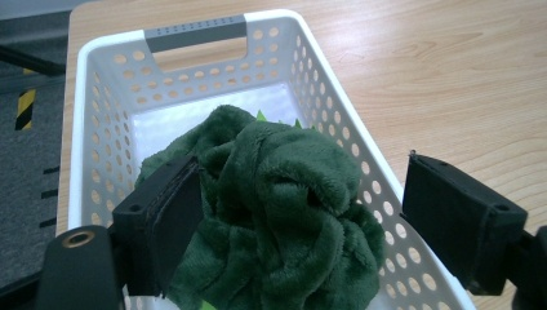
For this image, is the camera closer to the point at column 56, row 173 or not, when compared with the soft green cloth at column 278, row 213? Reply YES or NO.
NO
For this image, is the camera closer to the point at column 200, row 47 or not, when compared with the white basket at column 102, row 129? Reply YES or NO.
NO
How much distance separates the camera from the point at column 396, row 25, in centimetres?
35 cm
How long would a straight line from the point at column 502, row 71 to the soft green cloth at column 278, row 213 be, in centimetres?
34 cm
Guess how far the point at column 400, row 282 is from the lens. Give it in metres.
0.17 m
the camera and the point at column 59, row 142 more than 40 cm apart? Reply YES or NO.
YES
